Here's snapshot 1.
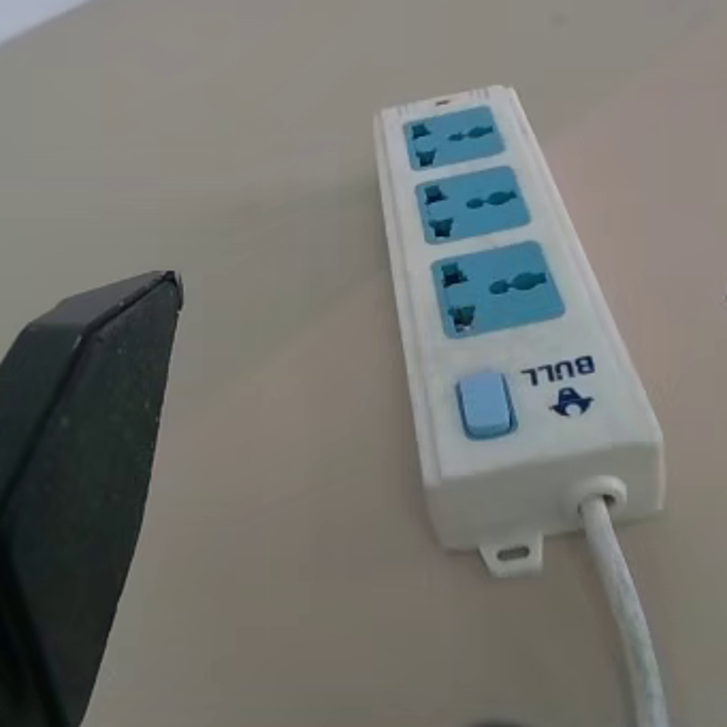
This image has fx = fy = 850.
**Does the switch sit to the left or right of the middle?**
right

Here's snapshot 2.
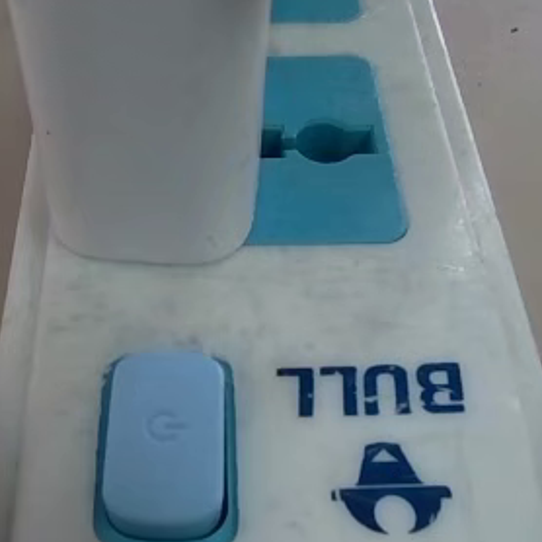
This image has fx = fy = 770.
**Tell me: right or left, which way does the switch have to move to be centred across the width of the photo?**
right

